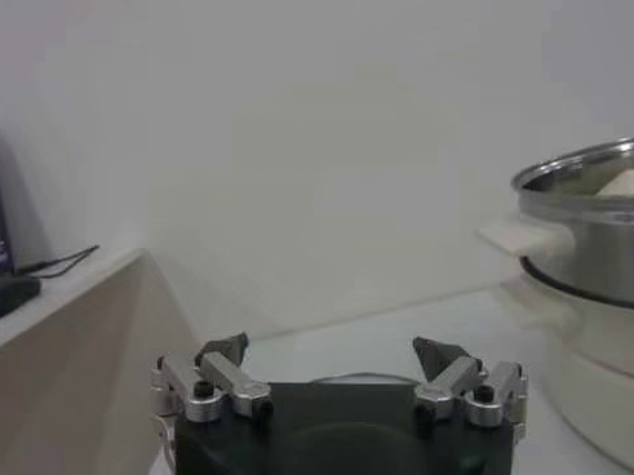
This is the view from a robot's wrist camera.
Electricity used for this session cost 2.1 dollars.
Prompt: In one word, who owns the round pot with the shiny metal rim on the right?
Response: Unknown

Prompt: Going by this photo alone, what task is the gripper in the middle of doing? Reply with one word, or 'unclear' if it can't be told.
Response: Unclear

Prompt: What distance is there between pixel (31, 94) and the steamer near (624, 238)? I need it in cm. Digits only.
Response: 75

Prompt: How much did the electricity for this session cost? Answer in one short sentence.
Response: The electricity cost 2.1 dollars.

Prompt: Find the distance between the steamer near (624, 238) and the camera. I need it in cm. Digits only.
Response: 26

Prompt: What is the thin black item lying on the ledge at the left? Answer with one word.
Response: Cable

